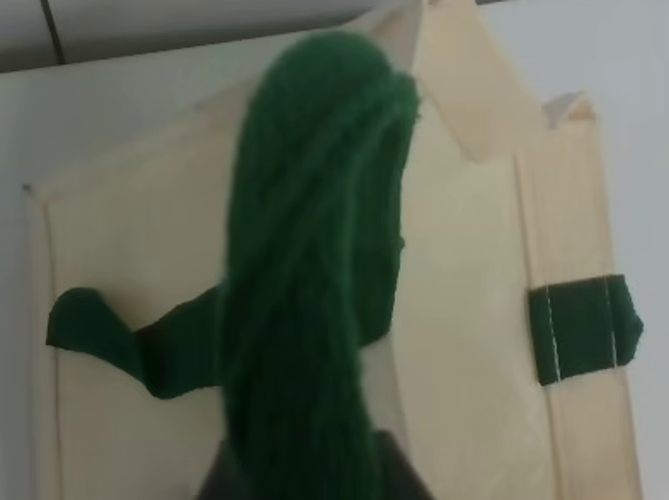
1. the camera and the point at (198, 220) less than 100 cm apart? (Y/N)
Y.
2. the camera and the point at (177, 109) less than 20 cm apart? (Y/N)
N.
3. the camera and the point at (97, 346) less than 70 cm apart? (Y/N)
Y.
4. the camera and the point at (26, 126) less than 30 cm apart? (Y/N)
N.
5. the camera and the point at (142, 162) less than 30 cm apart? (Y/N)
N.
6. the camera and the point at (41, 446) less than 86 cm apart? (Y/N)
Y.
